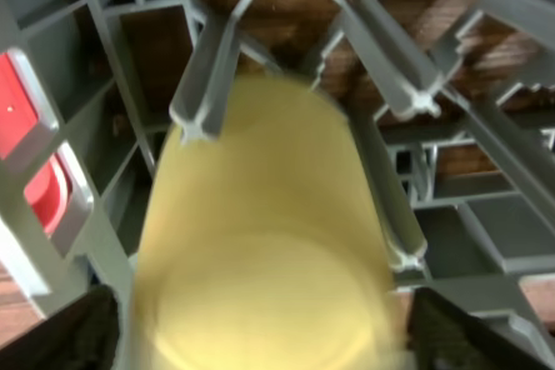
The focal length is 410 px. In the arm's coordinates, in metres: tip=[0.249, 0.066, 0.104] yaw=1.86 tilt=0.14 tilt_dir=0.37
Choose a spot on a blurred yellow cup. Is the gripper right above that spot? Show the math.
Blurred yellow cup: at (255, 245)
Where the gripper would land: (262, 100)
Offset right in the picture: about -0.001 m
Offset up in the picture: about 0.023 m, ignoring height (the point only appears below the landing spot because of the viewpoint)
Picture right, in the arm's axes = (cos(yaw), sin(yaw)) = (cos(1.86), sin(1.86)) = (-0.285, 0.958)
Picture up, in the arm's axes = (-sin(yaw), cos(yaw)) = (-0.958, -0.285)
Move = offset right * picture right + offset up * picture up = -0.001 * (-0.285, 0.958) + 0.023 * (-0.958, -0.285) = (-0.022, -0.008) m
Target = tip + move = (0.249, 0.066) + (-0.022, -0.008) = (0.227, 0.058) m
Distance to move = sqrt((-0.022)^2 + (-0.008)^2) = 0.023 m
Lined up (within 0.02 m)? 0.023 >= 0.02, so no
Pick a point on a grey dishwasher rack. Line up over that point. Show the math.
Grey dishwasher rack: at (518, 20)
Where the gripper would land: (262, 100)
Offset right in the picture: about 0.083 m
Offset up in the picture: about 0.047 m
Picture right, in the arm's axes = (cos(yaw), sin(yaw)) = (cos(1.86), sin(1.86)) = (-0.285, 0.958)
Picture up, in the arm's axes = (-sin(yaw), cos(yaw)) = (-0.958, -0.285)
Move = offset right * picture right + offset up * picture up = 0.083 * (-0.285, 0.958) + 0.047 * (-0.958, -0.285) = (-0.069, 0.066) m
Target = tip + move = (0.249, 0.066) + (-0.069, 0.066) = (0.180, 0.132) m
Distance to move = sqrt((-0.069)^2 + 0.066^2) = 0.095 m
Lined up to begin with (within 0.02 m)? 0.095 >= 0.02, so no
